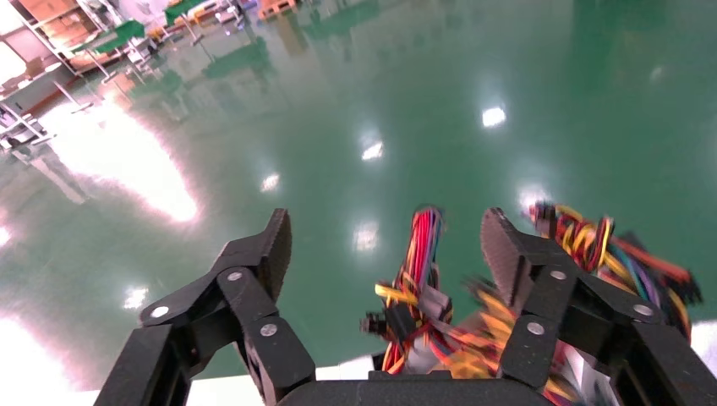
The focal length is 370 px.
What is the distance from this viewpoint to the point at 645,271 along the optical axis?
0.232 m

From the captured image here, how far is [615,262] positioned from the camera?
0.805ft
